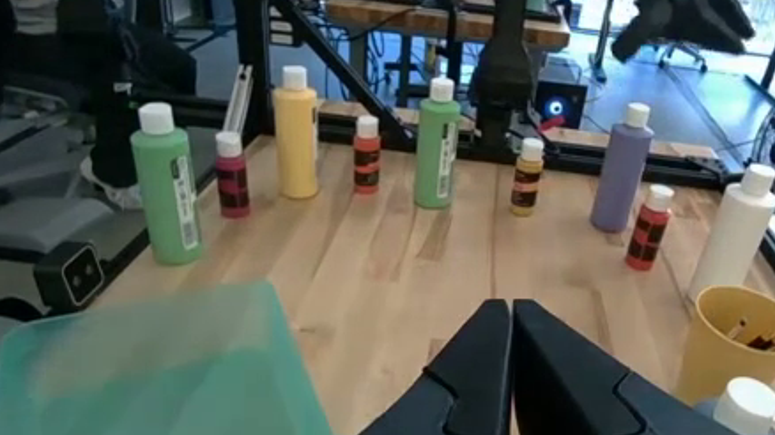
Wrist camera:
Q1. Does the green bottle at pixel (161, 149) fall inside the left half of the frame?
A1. yes

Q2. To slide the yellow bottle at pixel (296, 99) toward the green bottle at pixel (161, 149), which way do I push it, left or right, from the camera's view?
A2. left

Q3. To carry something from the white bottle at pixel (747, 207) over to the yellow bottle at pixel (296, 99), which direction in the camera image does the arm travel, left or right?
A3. left

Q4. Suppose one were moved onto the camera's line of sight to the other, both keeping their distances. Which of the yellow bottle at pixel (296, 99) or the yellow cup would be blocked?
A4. the yellow bottle

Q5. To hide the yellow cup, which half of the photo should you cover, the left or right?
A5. right

